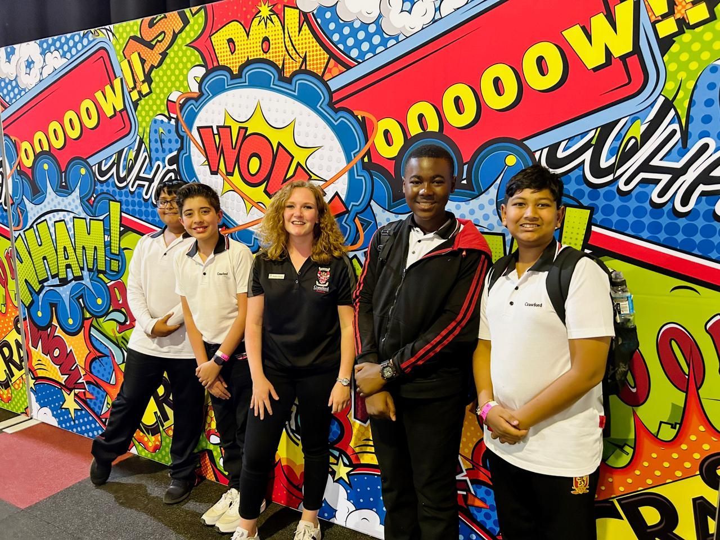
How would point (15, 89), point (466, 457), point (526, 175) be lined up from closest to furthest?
1. point (526, 175)
2. point (466, 457)
3. point (15, 89)

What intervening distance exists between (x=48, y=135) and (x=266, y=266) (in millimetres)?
1927

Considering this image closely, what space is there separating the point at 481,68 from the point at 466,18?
19 centimetres

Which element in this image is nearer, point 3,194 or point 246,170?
point 246,170

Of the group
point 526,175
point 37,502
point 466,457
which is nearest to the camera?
point 526,175

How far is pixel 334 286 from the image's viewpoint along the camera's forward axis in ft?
6.51

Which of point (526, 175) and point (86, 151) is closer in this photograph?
point (526, 175)

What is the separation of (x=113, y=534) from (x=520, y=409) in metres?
1.93

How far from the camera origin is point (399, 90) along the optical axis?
197cm

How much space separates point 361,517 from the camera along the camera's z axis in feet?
7.48

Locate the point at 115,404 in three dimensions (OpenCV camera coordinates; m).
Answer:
(-1.31, 0.72, 2.63)

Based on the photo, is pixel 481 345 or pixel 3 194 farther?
pixel 3 194

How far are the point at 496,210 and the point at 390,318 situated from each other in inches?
23.1

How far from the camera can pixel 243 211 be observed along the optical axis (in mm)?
2408

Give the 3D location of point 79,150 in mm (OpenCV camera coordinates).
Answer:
(-1633, -696, 2859)

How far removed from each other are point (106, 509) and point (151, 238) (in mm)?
1364

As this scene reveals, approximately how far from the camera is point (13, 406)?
139 inches

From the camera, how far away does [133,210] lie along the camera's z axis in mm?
2707

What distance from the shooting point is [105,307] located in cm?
291

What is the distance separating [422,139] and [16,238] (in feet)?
9.35

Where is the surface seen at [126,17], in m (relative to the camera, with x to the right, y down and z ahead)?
(-1.40, -1.52, 2.95)

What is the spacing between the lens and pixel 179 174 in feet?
8.37

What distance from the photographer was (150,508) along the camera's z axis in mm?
2443
